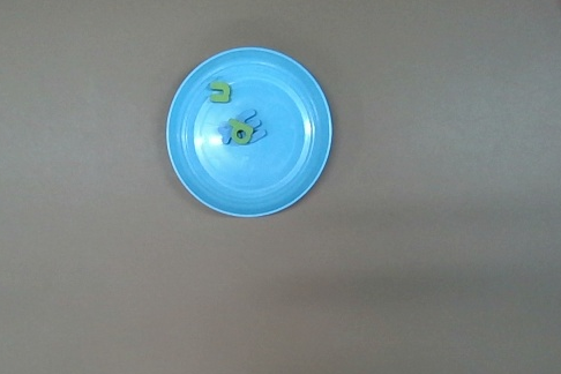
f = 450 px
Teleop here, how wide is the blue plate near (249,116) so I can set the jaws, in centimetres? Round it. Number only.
20
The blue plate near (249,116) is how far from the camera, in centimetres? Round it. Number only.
55
